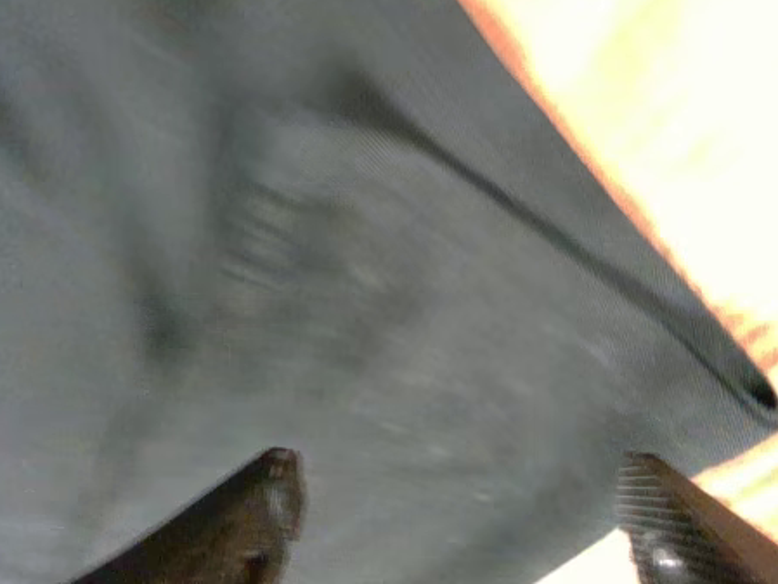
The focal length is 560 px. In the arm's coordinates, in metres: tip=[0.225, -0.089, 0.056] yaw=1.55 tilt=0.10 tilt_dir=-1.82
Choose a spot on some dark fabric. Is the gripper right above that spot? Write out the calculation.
Dark fabric: at (276, 240)
Where the gripper would land: (486, 299)
Offset right in the picture ≈ -0.059 m
Offset up in the picture ≈ 0.015 m
Picture right, in the arm's axes = (cos(yaw), sin(yaw)) = (cos(1.55), sin(1.55)) = (0.021, 1.000)
Picture up, in the arm's axes = (-sin(yaw), cos(yaw)) = (-1.000, 0.021)
Move = offset right × picture right + offset up × picture up = -0.059 × (0.021, 1.000) + 0.015 × (-1.000, 0.021) = (-0.016, -0.059) m
New position = tip + move = (0.225, -0.089) + (-0.016, -0.059) = (0.209, -0.148) m
Length of the move = √((-0.016)² + (-0.059)²) = 0.061 m
Lined up (within 0.02 m)? 0.061 ≥ 0.02, so no
